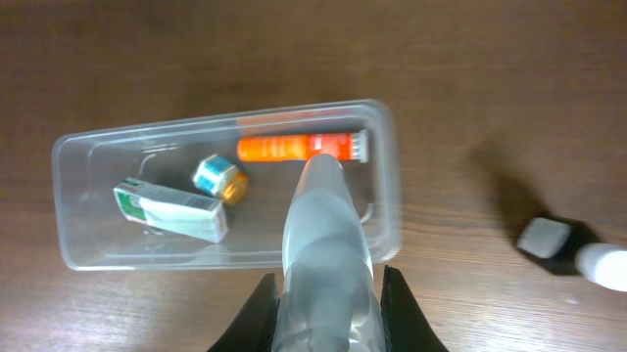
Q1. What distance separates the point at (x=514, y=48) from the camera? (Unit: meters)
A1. Roughly 0.326 meters from the viewpoint.

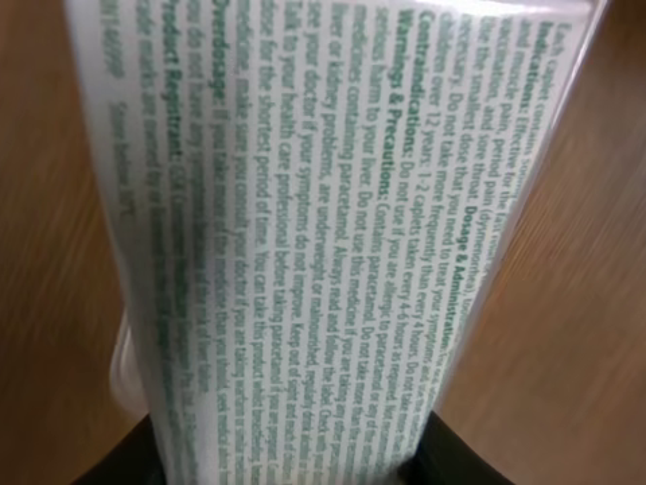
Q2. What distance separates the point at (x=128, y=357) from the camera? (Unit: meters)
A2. Roughly 0.285 meters from the viewpoint.

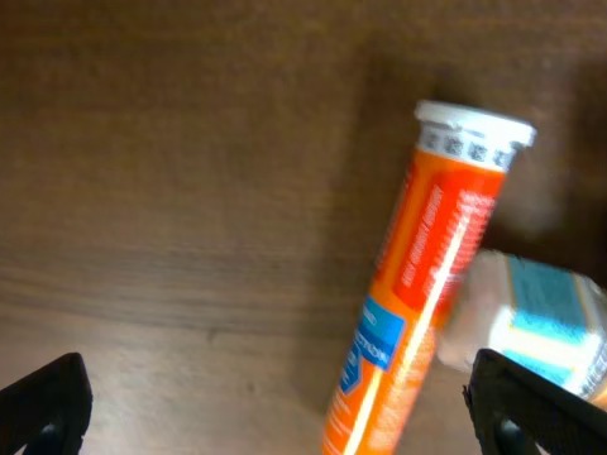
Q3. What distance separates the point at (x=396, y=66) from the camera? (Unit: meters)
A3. Roughly 0.141 meters from the viewpoint.

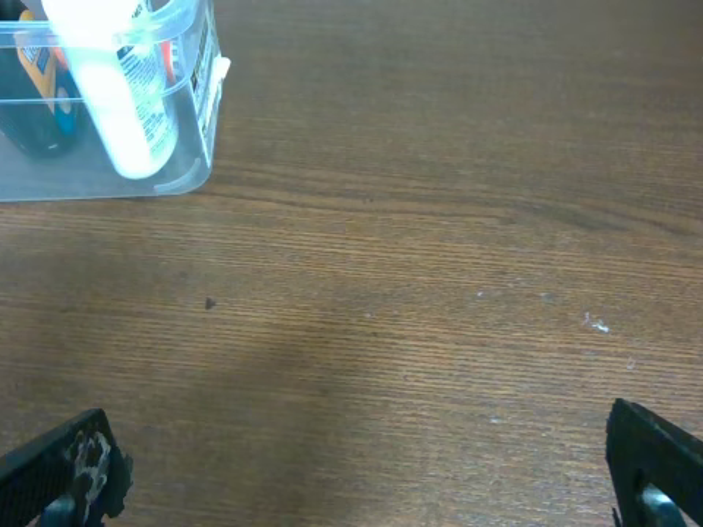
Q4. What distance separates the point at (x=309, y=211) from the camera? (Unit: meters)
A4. Roughly 0.252 meters from the viewpoint.

